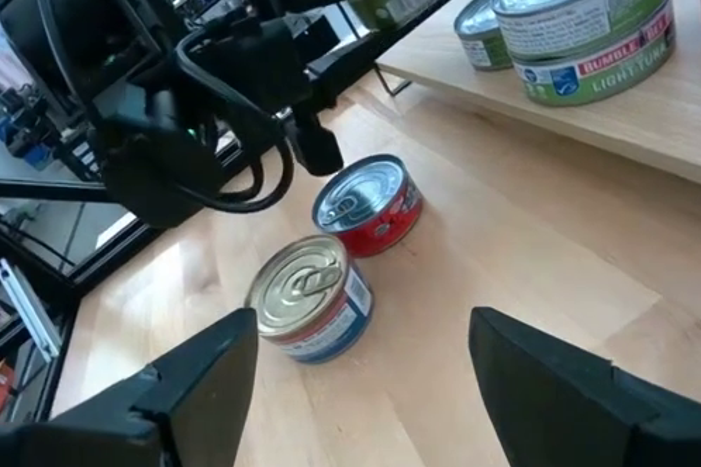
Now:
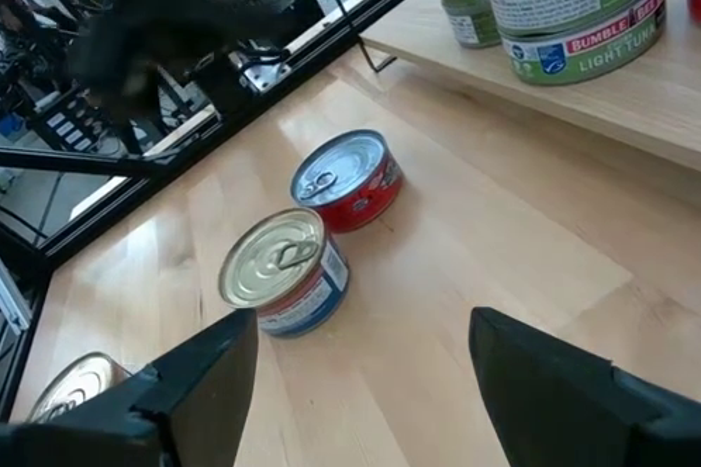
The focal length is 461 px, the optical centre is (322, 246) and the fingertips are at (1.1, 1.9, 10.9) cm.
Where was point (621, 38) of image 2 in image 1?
[632, 58]
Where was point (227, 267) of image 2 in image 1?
[252, 294]
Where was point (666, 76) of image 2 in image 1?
[681, 95]
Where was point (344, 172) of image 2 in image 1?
[364, 197]
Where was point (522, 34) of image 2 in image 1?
[534, 58]
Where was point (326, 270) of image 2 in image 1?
[350, 296]
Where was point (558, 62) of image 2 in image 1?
[570, 84]
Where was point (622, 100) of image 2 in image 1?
[638, 120]
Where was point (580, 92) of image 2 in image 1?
[594, 112]
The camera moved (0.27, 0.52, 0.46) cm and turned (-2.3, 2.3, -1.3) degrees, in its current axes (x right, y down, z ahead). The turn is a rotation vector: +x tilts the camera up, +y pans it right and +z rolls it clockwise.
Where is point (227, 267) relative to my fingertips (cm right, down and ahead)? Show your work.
Same point in image 1: (252, 294)
Lens distortion: small
With the camera's turn undone = (252, 294) rotated by (2.3, -2.3, 1.3) degrees = (232, 274)
Parallax in y = 274 - 267 = 7 px, too small to triangulate
Depth by eye ~ 32.7 cm
Right of the camera = (x - centre x) * depth / focal length = (227 - 322) * 32.7 / 461 = -6.7 cm
Down from the camera = (y - centre y) * depth / focal length = (267 - 246) * 32.7 / 461 = 1.5 cm
Offset = (right, down, depth) - fingertips = (-6.7, 1.5, 32.7) - (1.1, 1.9, 10.9) = (-7.8, -0.4, 21.8) cm
Between the fingers? no
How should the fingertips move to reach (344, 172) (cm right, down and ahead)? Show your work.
Same point in image 1: (364, 197)
Lens distortion: small
With the camera's turn undone = (364, 197) rotated by (2.3, -2.3, 1.3) degrees = (347, 179)
Parallax in y = 179 - 172 = 7 px, too small to triangulate
Depth by eye ~ 34.8 cm
Right of the camera = (x - centre x) * depth / focal length = (344 - 322) * 34.8 / 461 = 1.7 cm
Down from the camera = (y - centre y) * depth / focal length = (172 - 246) * 34.8 / 461 = -5.6 cm
Offset = (right, down, depth) - fingertips = (1.7, -5.6, 34.8) - (1.1, 1.9, 10.9) = (0.6, -7.5, 23.9) cm
Between the fingers? no
